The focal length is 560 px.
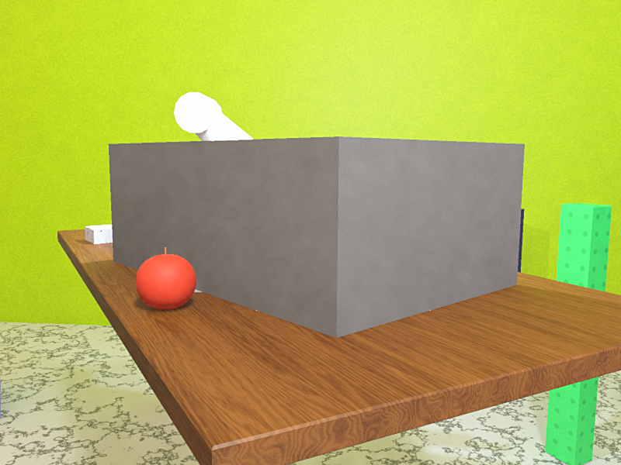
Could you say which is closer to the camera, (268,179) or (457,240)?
(268,179)

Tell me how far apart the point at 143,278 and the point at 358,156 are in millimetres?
311

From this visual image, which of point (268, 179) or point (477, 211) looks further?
point (477, 211)

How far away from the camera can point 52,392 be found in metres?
2.603

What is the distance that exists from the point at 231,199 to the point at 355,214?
0.667ft

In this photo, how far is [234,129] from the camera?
1447mm

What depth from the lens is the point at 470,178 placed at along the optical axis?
2.512ft

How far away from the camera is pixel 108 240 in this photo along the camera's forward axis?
1284mm

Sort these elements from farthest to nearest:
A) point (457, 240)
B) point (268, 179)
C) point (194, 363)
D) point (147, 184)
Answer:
point (147, 184), point (457, 240), point (268, 179), point (194, 363)

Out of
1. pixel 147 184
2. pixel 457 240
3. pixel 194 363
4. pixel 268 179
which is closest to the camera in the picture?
pixel 194 363

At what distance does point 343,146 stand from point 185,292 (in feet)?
0.929

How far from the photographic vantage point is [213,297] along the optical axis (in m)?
0.794

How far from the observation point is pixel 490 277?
830mm

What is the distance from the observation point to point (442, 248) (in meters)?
0.738

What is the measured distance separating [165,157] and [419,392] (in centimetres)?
56.8

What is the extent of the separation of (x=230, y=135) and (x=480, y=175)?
0.807m

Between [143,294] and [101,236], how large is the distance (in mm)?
630

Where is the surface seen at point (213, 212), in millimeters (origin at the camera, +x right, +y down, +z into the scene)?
(-137, -28, 787)

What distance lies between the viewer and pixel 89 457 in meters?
2.044

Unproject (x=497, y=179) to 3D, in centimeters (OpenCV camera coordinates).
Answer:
(27.2, -7.7, 81.5)

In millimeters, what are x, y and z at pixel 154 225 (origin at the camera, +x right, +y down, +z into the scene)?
(-256, -11, 922)

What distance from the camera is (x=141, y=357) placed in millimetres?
584
